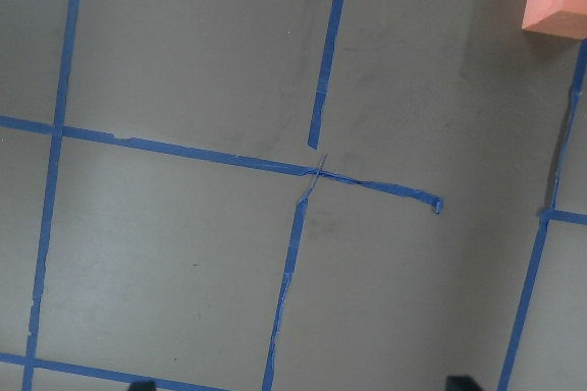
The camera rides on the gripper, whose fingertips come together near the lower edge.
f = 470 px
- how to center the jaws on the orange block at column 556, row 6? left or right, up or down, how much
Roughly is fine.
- right: 23 cm, up: 21 cm
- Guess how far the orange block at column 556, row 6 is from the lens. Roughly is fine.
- 39 cm
